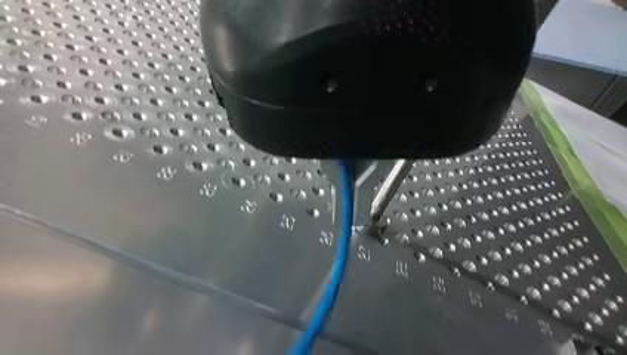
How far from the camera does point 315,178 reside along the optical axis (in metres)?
0.251

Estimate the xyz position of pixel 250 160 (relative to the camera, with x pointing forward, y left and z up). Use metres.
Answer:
(0.240, 0.036, 0.017)

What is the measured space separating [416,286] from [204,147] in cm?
12.7

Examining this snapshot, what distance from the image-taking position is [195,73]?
0.295 m

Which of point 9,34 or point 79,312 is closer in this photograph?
point 79,312

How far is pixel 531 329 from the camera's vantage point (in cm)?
22.1

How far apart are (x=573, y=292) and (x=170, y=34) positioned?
0.314 meters

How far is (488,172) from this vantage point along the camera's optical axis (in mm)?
356

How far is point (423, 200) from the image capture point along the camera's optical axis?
0.280m

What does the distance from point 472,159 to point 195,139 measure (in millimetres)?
230

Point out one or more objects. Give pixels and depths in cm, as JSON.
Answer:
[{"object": "thin shiny post", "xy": [389, 191], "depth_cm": 22.1}]

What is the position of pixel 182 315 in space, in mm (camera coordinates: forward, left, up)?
(151, 46, -42)

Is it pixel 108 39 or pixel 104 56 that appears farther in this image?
pixel 108 39

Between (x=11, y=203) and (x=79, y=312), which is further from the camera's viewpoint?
(x=11, y=203)

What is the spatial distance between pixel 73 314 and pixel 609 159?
0.629 m

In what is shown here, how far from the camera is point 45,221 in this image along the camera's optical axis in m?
0.159

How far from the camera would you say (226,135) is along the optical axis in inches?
9.89

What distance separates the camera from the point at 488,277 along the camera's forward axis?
241 mm
